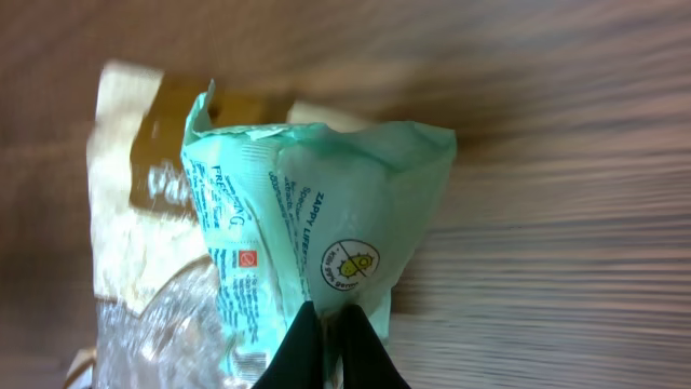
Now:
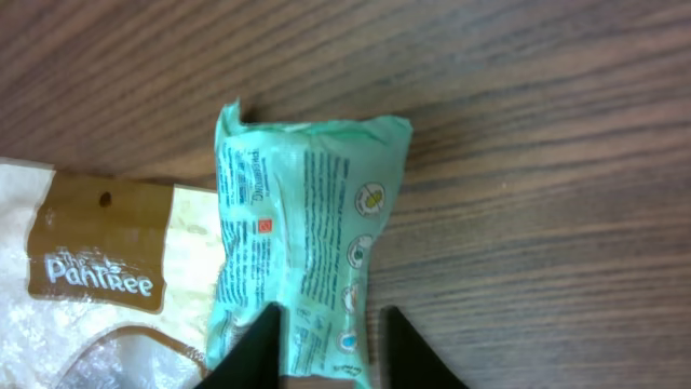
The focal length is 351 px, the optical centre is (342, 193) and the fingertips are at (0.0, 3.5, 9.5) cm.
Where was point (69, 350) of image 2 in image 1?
[163, 270]
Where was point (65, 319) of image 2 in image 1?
[162, 237]
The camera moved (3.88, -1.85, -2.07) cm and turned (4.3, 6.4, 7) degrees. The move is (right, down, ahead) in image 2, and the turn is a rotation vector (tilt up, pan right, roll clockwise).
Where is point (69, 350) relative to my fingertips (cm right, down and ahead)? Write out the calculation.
In image 1: (163, 270)
Lens distortion: small
Without the rotation = (163, 270) rotated by (-4.3, -6.4, -7) degrees = (119, 330)
Disparity in x = 119 - 69 = 50 px
Pixels from centre = 119 - 342 = -223 px
Depth = (focal length · move right - pixels from centre · move ahead) / disparity = (351 · 3.88 - (-223) · (-2.07)) / 50 = (1361.88 - 461.61) / 50 = 900.27 / 50 = 18.0 cm
Right of the camera ≈ -14.2 cm
Down from the camera ≈ 8.2 cm
From the fingertips = (right, down, depth) - fingertips = (-14.2, 8.2, 18.0) - (0.0, 3.5, 9.5) = (-14.2, 4.7, 8.5) cm
Between the fingers? no
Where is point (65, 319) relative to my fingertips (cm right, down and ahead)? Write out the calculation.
In image 1: (162, 237)
Lens distortion: small
Without the rotation = (162, 237) rotated by (-4.3, -6.4, -7) degrees = (115, 294)
Disparity in x = 115 - 65 = 50 px
Pixels from centre = 115 - 342 = -227 px
Depth = (focal length · move right - pixels from centre · move ahead) / disparity = (351 · 3.88 - (-227) · (-2.07)) / 50 = (1361.88 - 469.89) / 50 = 891.99 / 50 = 17.8 cm
Right of the camera ≈ -14.2 cm
Down from the camera ≈ 6.5 cm
From the fingertips = (right, down, depth) - fingertips = (-14.2, 6.5, 17.8) - (0.0, 3.5, 9.5) = (-14.2, 3.0, 8.3) cm
Between the fingers? no
